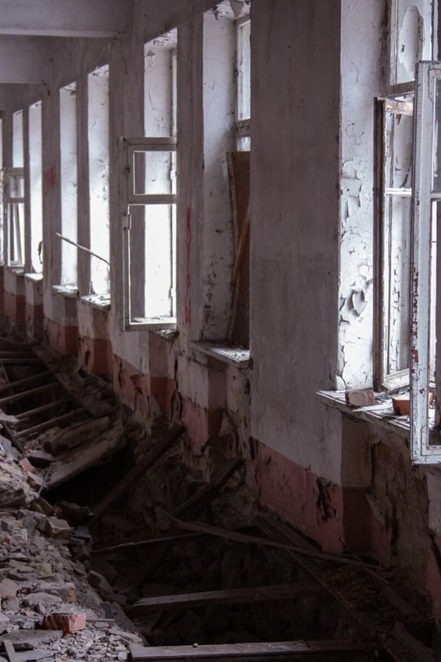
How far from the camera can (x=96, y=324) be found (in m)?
12.3

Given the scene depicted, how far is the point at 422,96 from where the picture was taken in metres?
3.97

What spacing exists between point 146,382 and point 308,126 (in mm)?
4334

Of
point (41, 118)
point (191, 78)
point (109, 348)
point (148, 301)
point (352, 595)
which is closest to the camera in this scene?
point (352, 595)

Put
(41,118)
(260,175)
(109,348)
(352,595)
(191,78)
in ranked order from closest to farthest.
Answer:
(352,595), (260,175), (191,78), (109,348), (41,118)

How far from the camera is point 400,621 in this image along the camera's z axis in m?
5.18

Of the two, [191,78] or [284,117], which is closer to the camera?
[284,117]

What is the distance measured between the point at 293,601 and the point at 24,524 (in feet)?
7.40

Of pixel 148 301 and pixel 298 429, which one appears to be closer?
pixel 298 429

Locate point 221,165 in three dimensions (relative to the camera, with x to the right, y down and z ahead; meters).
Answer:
(0.01, -1.23, 8.16)

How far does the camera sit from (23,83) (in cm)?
1484

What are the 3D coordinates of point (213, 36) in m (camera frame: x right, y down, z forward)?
(-0.05, -2.15, 8.02)

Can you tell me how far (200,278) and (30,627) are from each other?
3.49 meters

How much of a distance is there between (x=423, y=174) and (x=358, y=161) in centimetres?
183

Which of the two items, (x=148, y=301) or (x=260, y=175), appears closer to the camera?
(x=260, y=175)

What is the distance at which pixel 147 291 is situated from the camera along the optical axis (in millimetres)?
9880

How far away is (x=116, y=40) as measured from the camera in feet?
35.1

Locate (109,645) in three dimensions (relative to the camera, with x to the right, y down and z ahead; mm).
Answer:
(-539, 1526, 5366)

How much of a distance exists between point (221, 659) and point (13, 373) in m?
9.61

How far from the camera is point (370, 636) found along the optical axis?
519 centimetres

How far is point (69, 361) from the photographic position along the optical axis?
45.1 feet

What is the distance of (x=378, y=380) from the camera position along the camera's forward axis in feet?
17.5

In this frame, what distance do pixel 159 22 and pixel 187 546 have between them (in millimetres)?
4334
